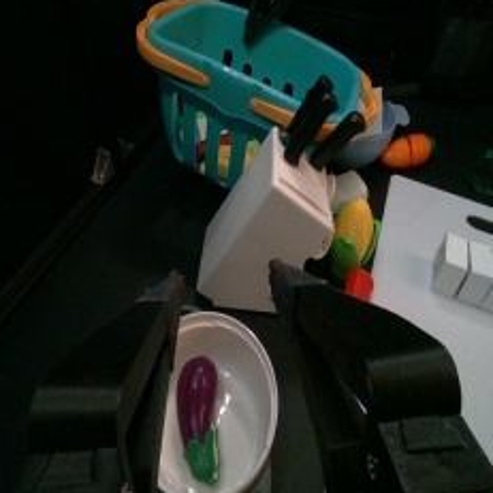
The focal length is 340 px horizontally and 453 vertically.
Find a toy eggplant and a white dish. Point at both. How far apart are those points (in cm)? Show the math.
Toy eggplant: pixel (197, 380), depth: about 28.2 cm
White dish: pixel (246, 400), depth: about 29.3 cm
Difference across the image: about 4.5 cm
Depth difference = 29.3 - 28.2 = 1.1 cm
Total distance = sqrt(difference across the image^2 + depth difference^2) = sqrt(4.5^2 + 1.1^2) = 4.6 cm
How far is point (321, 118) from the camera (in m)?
0.273
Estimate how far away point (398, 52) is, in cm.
72.6
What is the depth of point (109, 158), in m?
0.506
